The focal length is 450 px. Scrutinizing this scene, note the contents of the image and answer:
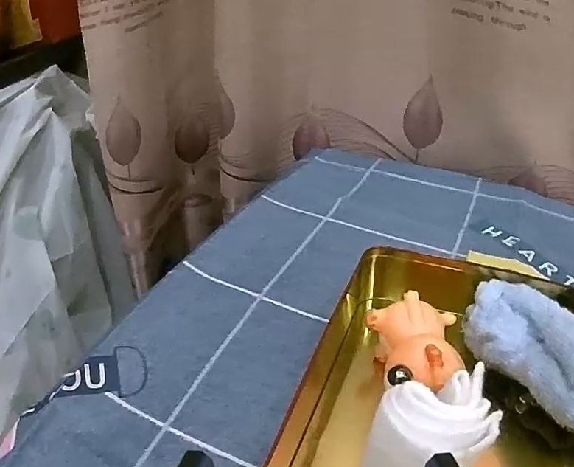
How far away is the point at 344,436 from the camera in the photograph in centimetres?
23.4

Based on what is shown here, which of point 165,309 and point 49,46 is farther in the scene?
point 49,46

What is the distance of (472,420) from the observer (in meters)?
0.15

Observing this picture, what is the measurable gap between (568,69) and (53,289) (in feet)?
2.34

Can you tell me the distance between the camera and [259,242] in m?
0.40

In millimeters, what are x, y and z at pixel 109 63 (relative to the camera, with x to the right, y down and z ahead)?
(-219, -221, 511)

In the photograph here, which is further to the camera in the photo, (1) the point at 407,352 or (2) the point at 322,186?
(2) the point at 322,186

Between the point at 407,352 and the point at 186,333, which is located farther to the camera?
the point at 186,333

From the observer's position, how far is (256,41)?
0.52 meters

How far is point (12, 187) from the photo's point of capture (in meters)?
0.58

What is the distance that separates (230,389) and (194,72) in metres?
0.50

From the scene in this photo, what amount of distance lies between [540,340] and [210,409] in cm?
20.2

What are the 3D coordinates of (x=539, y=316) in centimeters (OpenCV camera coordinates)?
(14.9, 4.3, 23.5)

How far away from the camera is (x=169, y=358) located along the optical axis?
29.1 cm

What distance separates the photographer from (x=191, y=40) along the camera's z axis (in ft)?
1.95

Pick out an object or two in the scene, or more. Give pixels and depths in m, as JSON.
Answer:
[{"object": "orange toy", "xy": [410, 336], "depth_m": 0.240}, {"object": "rolled blue towel", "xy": [547, 355], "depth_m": 0.215}, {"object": "blue checked tablecloth", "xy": [208, 358], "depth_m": 0.293}]

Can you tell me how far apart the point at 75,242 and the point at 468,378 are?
2.083ft

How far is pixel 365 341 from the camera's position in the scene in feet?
0.96
